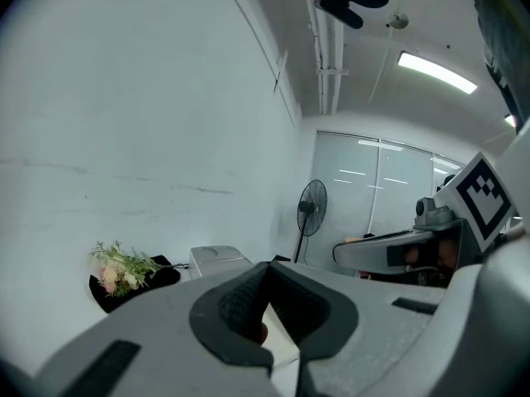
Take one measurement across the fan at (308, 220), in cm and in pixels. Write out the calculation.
Actual size ~ 34.7 cm
Endpoints: (297, 219), (321, 222)
Apparent size = sqrt((321 - 297)**2 + (222 - 219)**2) = 24 px
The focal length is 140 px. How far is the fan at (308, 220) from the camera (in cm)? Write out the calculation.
Depth = focal length * actual size / apparent size = 140 * 34.7 / 24 = 202.4 cm
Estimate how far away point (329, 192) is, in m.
2.126
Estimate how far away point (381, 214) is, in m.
1.830
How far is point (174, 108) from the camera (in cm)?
40.3
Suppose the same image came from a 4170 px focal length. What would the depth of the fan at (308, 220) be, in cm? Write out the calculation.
Depth = focal length * actual size / apparent size = 4170 * 34.7 / 24 = 6029.1 cm
